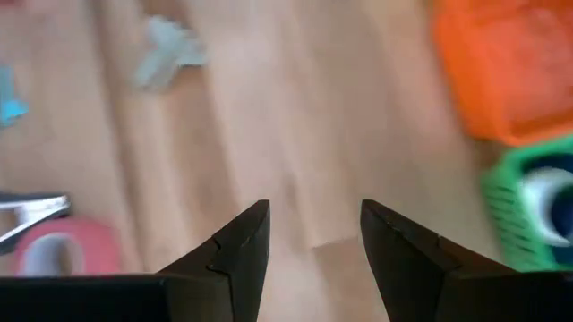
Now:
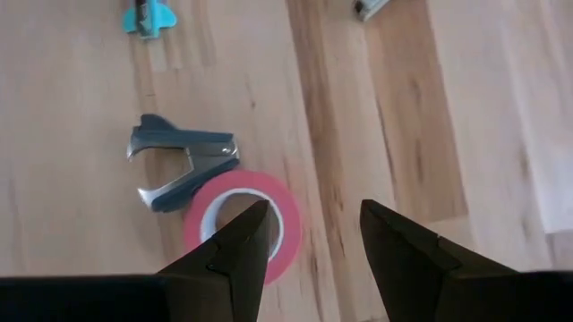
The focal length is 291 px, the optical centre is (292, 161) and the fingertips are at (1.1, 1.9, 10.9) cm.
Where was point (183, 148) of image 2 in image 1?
[14, 209]
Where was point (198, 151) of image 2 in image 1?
[27, 209]
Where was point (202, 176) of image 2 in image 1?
[29, 228]
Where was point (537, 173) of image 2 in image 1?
[305, 201]
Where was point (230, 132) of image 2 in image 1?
[64, 190]
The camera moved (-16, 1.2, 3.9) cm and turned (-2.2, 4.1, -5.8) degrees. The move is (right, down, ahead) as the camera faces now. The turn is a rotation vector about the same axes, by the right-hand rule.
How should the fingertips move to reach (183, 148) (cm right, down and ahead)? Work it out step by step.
Same point in image 1: (14, 209)
Lens distortion: small
With the camera's turn undone = (14, 209) rotated by (2.2, -4.1, 5.8) degrees = (-31, 169)
Parallax in x = -31 - 183 = -214 px
Pixels from centre = -31 - 292 = -323 px
Depth = (focal length * move right - pixels from centre * move ahead) / parallax = (291 * (-16) - (-323) * 3.9) / (-214) = (-4656 - (-1259.7)) / (-214) = -3396.3 / (-214) = 15.9 cm
Right of the camera = (x - centre x) * depth / focal length = (183 - 292) * 15.9 / 291 = -6.0 cm
Down from the camera = (y - centre y) * depth / focal length = (148 - 161) * 15.9 / 291 = -0.7 cm
From the fingertips = (right, down, depth) - fingertips = (-6.0, -0.7, 15.9) - (1.1, 1.9, 10.9) = (-7.1, -2.6, 5.0) cm
If I closed now, would that point be between the fingertips? no
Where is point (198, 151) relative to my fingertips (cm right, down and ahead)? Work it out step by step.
Same point in image 1: (27, 209)
Lens distortion: small
With the camera's turn undone = (27, 209) rotated by (2.2, -4.1, 5.8) degrees = (-16, 171)
Parallax in x = -16 - 198 = -214 px
Pixels from centre = -16 - 292 = -308 px
Depth = (focal length * move right - pixels from centre * move ahead) / parallax = (291 * (-16) - (-308) * 3.9) / (-214) = (-4656 - (-1201.2)) / (-214) = -3454.8 / (-214) = 16.1 cm
Right of the camera = (x - centre x) * depth / focal length = (198 - 292) * 16.1 / 291 = -5.2 cm
Down from the camera = (y - centre y) * depth / focal length = (151 - 161) * 16.1 / 291 = -0.6 cm
From the fingertips = (right, down, depth) - fingertips = (-5.2, -0.6, 16.1) - (1.1, 1.9, 10.9) = (-6.3, -2.5, 5.2) cm
If I closed now, would that point be between the fingertips? no
